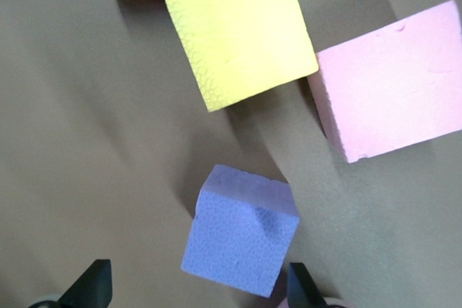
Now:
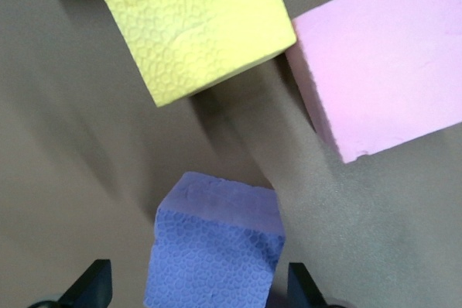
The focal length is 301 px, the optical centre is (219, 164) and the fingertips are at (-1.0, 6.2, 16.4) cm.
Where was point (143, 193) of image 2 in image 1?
[178, 180]
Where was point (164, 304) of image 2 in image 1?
[198, 268]
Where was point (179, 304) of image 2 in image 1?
[210, 269]
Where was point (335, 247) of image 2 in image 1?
[336, 235]
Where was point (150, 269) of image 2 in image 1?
[189, 239]
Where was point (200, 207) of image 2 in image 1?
[232, 192]
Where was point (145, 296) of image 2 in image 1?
[183, 260]
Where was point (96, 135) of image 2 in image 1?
[142, 129]
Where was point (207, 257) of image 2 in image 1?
[236, 231]
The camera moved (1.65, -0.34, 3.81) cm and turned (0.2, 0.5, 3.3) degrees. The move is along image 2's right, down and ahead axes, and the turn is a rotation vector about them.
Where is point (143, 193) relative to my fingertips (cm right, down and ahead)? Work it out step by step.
Same point in image 1: (178, 180)
Lens distortion: small
Corrected for the turn = (178, 180) rotated by (-0.2, -0.5, -3.3) degrees = (176, 183)
Parallax in x = 176 - 143 = 33 px
Pixels from centre = 176 - 219 = -43 px
Depth = (focal length * move right - pixels from centre * move ahead) / parallax = (301 * 1.65 - (-43) * 3.81) / 33 = (496.65 - (-163.83)) / 33 = 660.48 / 33 = 20.0 cm
Right of the camera = (x - centre x) * depth / focal length = (143 - 219) * 20.0 / 301 = -5.0 cm
Down from the camera = (y - centre y) * depth / focal length = (193 - 164) * 20.0 / 301 = 1.9 cm
Offset = (right, down, depth) - fingertips = (-5.0, 1.9, 20.0) - (-1.0, 6.2, 16.4) = (-4.0, -4.3, 3.6) cm
Would the fingertips close on that exact spot? no
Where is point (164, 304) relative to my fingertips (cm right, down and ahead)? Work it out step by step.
Same point in image 1: (198, 268)
Lens distortion: small
Corrected for the turn = (198, 268) rotated by (-0.2, -0.5, -3.3) degrees = (201, 270)
Parallax in x = 201 - 164 = 37 px
Pixels from centre = 201 - 219 = -18 px
Depth = (focal length * move right - pixels from centre * move ahead) / parallax = (301 * 1.65 - (-18) * 3.81) / 37 = (496.65 - (-68.58)) / 37 = 565.23 / 37 = 15.3 cm
Right of the camera = (x - centre x) * depth / focal length = (164 - 219) * 15.3 / 301 = -2.8 cm
Down from the camera = (y - centre y) * depth / focal length = (304 - 164) * 15.3 / 301 = 7.1 cm
Offset = (right, down, depth) - fingertips = (-2.8, 7.1, 15.3) - (-1.0, 6.2, 16.4) = (-1.8, 0.9, -1.1) cm
Would the fingertips close on that exact spot? yes
